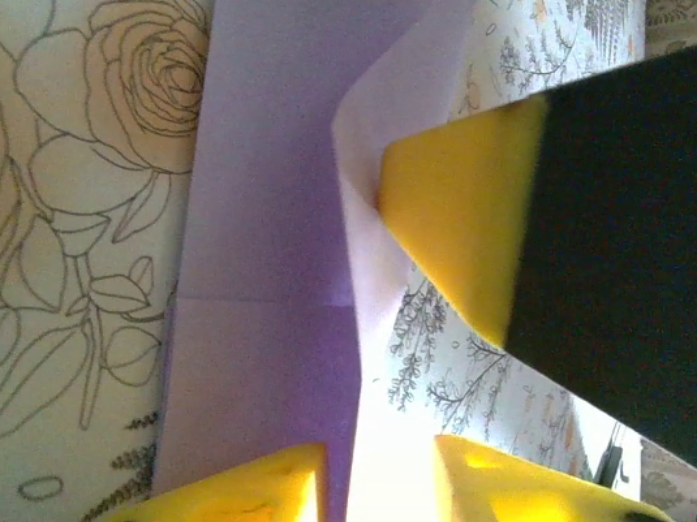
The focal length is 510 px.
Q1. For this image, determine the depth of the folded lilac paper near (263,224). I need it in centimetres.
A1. 9.8 cm

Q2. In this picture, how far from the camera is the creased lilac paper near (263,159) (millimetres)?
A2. 98 mm

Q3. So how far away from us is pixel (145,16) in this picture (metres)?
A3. 0.078 m

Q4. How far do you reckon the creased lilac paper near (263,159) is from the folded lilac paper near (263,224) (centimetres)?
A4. 1.2 cm

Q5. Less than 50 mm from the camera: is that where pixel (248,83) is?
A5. no

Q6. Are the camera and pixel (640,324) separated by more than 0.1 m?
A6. no

